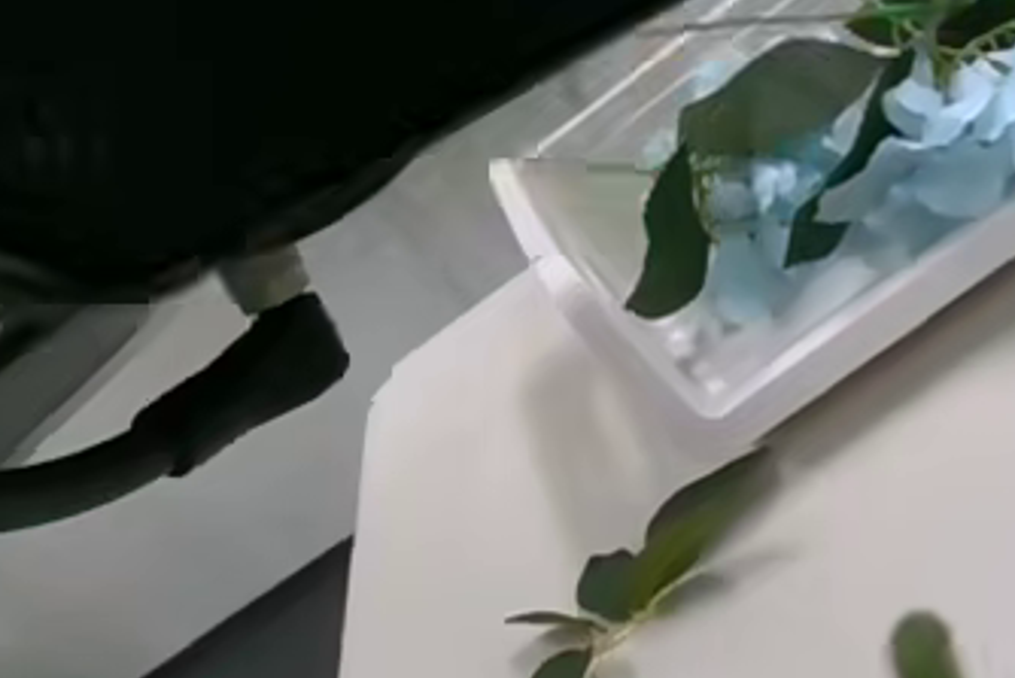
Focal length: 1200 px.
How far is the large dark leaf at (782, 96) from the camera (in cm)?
57.4
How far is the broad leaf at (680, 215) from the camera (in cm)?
60.4
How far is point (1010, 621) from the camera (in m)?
0.377
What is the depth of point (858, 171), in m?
0.494
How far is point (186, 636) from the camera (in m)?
2.684
